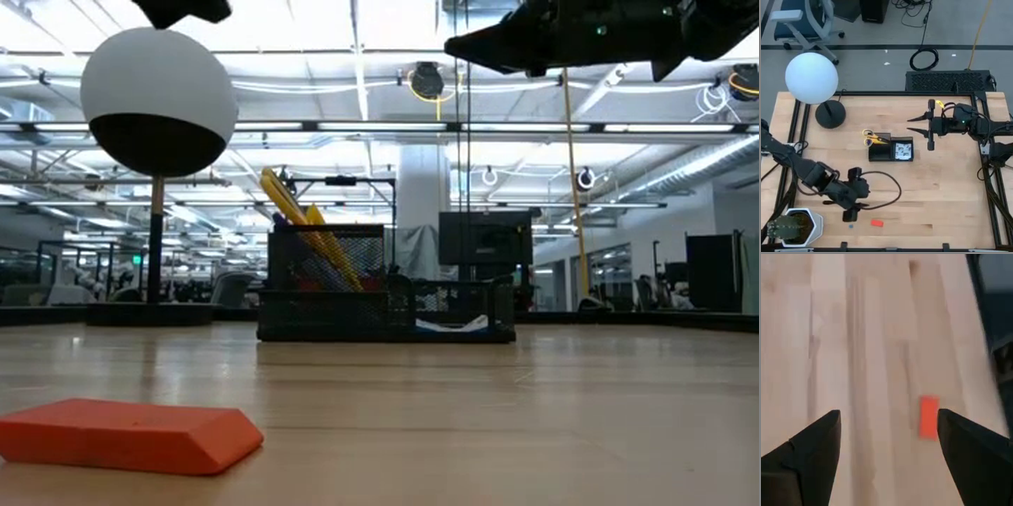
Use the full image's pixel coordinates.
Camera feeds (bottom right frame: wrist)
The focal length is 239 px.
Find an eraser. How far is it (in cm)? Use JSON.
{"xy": [928, 416], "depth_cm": 27.1}
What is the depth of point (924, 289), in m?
0.335
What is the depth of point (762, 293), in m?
0.312
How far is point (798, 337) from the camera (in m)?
0.295
